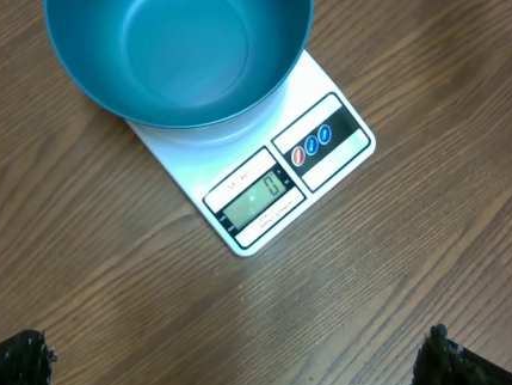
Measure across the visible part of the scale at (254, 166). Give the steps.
Real span ≈ 15.3 cm
Opposite edges: (185, 193), (328, 76)
Span in pixels = sqrt((328 - 185)^2 + (193 - 76)^2) = 185 px
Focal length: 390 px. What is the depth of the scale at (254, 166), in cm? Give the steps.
Depth = focal length * real span / span in pixels = 390 * 15.3 / 185 = 32.3 cm
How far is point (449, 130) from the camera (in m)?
0.344
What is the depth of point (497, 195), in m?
0.341
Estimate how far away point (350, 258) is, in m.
0.332
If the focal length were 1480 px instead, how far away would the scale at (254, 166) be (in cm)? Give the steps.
Depth = focal length * real span / span in pixels = 1480 * 15.3 / 185 = 122.4 cm
